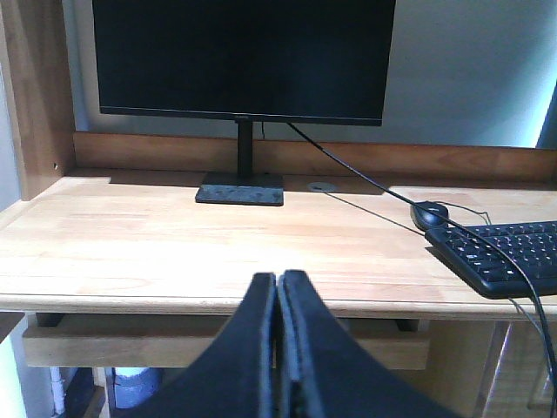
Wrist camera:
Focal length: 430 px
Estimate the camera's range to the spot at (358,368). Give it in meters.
0.07 m

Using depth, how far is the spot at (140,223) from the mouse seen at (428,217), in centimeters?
49 cm

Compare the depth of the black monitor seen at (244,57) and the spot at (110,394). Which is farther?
The spot at (110,394)

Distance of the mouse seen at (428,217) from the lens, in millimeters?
752 mm

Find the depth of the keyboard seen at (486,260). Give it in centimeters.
60 cm

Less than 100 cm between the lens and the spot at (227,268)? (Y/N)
Y

